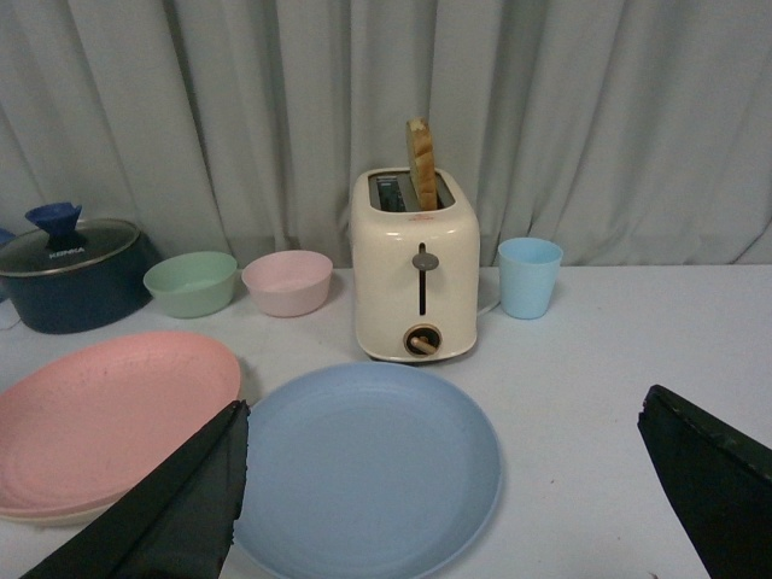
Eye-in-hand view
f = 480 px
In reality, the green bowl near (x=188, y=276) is 4.1 inches wide.
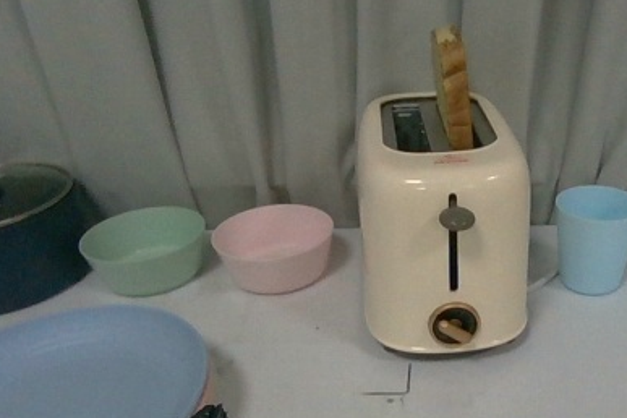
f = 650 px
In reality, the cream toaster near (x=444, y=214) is 4.9 inches wide.
